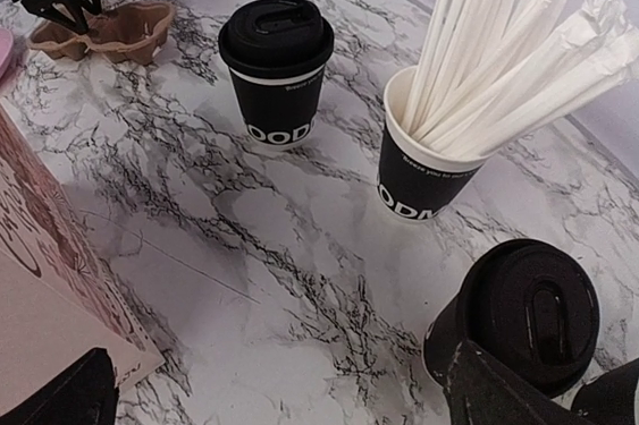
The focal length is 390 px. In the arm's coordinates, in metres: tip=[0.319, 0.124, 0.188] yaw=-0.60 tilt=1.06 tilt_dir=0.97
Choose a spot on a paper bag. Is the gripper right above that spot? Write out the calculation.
Paper bag: at (22, 298)
Going straight down, the gripper lands at: (281, 400)
Gap right in the image: about -0.090 m
Gap up in the image: about 0.018 m
Image right, in the arm's axes = (cos(yaw), sin(yaw)) = (cos(-0.60), sin(-0.60)) = (0.825, -0.565)
Image up, in the arm's axes = (-sin(yaw), cos(yaw)) = (0.565, 0.825)
Move = gap right * image right + gap up * image up = -0.090 * (0.825, -0.565) + 0.018 * (0.565, 0.825) = (-0.064, 0.066) m
New position = tip + move = (0.319, 0.124) + (-0.064, 0.066) = (0.255, 0.190) m
Length of the move = sqrt((-0.064)^2 + 0.066^2) = 0.092 m
Lined up (within 0.02 m)? 0.092 >= 0.02, so no
